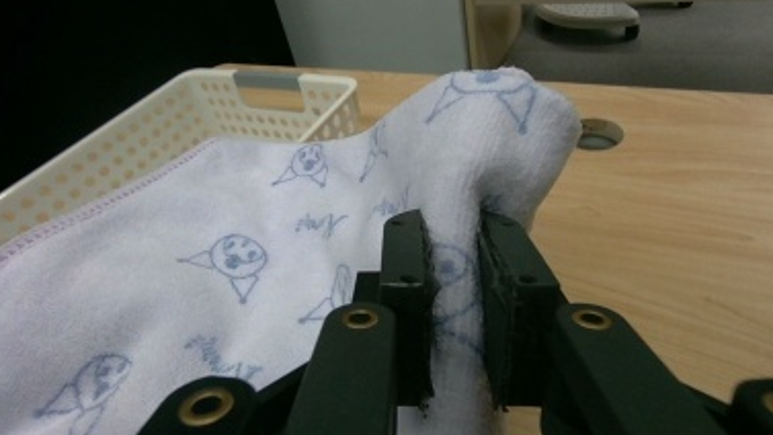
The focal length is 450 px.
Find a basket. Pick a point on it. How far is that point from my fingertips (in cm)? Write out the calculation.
Where the fingertips would meet: at (444, 245), depth ≈ 11.2 cm
Basket: at (179, 117), depth ≈ 43.7 cm
Forward = object depth - fingertip depth = 43.7 - 11.2 = 32.5 cm
Right of the fingertips ≈ -23.5 cm
Down from the fingertips ≈ -10.6 cm
Straight-line distance = sqrt(forward^2 + right^2 + down^2) = sqrt(32.5^2 + (-23.5)^2 + (-10.6)^2) = 41.5 cm
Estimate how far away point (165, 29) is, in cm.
114.0
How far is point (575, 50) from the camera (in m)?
1.669
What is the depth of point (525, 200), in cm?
9.8
